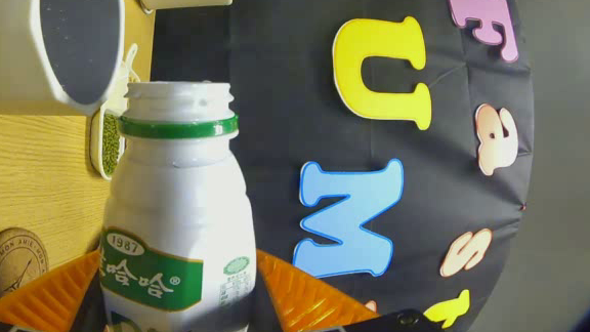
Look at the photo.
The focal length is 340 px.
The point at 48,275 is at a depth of 0.096m.
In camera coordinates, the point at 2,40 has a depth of 0.046m.
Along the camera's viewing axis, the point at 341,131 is 0.764m out.
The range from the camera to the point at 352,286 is 0.828m.
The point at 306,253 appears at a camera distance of 0.777m.
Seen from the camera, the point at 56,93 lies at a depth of 0.059m.
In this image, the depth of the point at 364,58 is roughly 0.765m.
